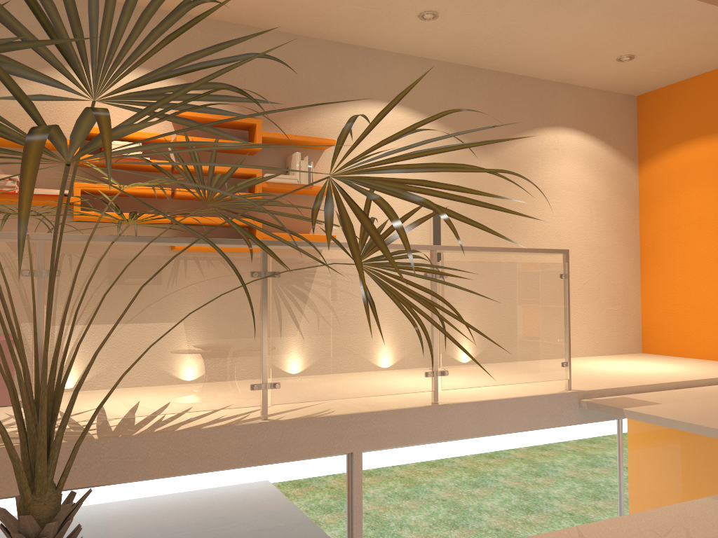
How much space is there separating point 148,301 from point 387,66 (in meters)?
3.10

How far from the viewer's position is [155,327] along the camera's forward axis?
2867 mm

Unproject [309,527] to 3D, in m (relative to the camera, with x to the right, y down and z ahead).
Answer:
(-0.25, 1.32, 3.16)

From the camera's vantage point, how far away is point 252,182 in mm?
3015

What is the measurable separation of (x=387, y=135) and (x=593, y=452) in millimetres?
2807

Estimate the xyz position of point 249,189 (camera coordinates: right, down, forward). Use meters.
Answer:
(-0.80, -0.58, 4.52)

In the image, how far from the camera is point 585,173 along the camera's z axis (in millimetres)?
5969

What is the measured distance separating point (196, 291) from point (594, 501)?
2872mm

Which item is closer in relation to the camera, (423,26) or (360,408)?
(360,408)

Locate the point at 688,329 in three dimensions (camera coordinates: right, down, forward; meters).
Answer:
(3.05, 0.56, 5.76)

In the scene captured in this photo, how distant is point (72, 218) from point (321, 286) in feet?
6.22

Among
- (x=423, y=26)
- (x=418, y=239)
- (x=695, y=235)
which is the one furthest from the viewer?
(x=695, y=235)

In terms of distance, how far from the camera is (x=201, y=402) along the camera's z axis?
9.66 feet

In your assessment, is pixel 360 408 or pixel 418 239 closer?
pixel 360 408

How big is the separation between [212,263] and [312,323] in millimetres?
594

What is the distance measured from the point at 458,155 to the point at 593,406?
246 centimetres

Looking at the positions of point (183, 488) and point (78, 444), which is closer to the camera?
point (78, 444)

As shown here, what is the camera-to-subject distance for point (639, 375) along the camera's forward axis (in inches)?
183

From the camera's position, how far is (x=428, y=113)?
5.23 meters

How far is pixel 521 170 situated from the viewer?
564 centimetres

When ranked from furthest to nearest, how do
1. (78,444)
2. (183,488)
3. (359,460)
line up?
(359,460), (183,488), (78,444)

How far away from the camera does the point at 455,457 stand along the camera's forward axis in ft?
11.7

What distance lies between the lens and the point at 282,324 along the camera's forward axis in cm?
313
